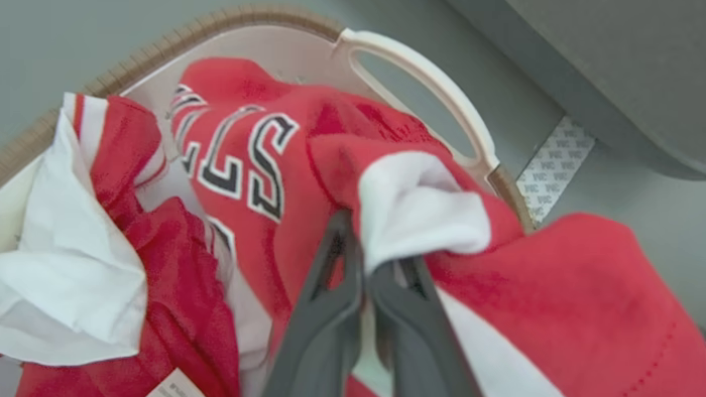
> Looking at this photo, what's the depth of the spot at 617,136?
15.8 in.
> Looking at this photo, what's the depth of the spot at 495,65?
18.7 in.
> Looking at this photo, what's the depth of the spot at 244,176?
5.0 in.
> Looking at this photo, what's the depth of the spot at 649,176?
19.0 in.
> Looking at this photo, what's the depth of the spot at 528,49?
15.5 in.
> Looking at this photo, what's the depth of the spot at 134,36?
16.0 in.
